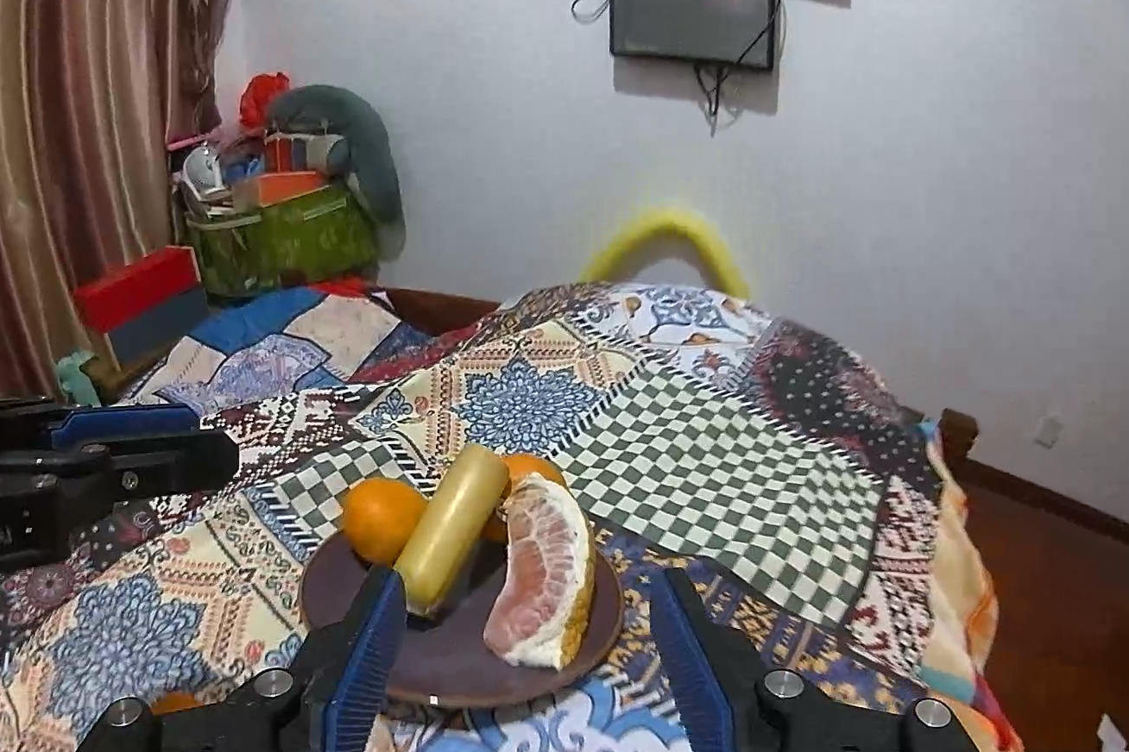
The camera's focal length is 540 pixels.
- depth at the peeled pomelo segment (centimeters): 28
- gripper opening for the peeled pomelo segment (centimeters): 5
